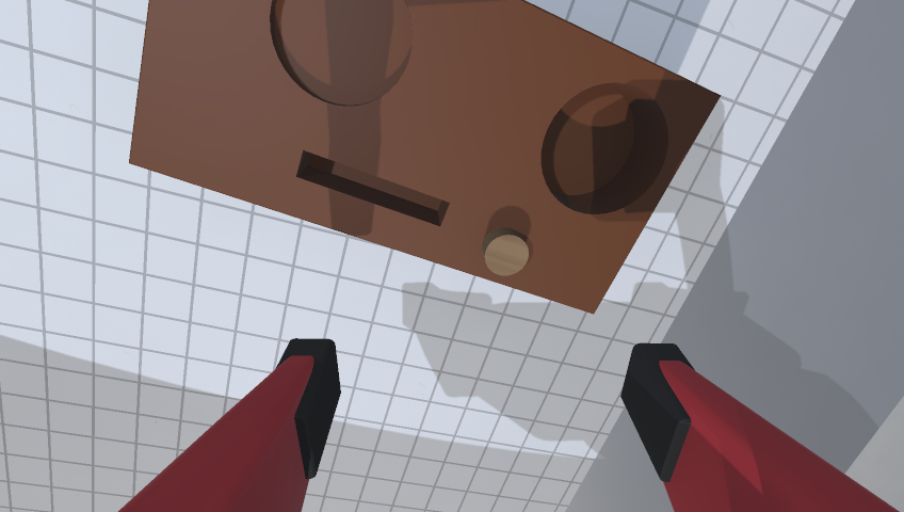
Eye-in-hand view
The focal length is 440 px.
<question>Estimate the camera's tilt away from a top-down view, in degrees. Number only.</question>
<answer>24</answer>
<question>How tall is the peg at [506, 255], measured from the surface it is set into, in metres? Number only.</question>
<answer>0.006</answer>
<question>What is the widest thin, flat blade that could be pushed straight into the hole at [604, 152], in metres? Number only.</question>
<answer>0.037</answer>
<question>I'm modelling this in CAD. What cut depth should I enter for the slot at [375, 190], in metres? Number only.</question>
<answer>0.015</answer>
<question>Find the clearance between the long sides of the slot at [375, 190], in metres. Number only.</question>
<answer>0.008</answer>
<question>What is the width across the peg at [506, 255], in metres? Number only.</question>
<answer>0.013</answer>
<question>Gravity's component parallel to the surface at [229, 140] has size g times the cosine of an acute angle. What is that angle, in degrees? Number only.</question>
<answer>90</answer>
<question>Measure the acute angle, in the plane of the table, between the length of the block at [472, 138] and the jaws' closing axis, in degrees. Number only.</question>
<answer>20</answer>
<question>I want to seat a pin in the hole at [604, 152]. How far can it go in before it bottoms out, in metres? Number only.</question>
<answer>0.021</answer>
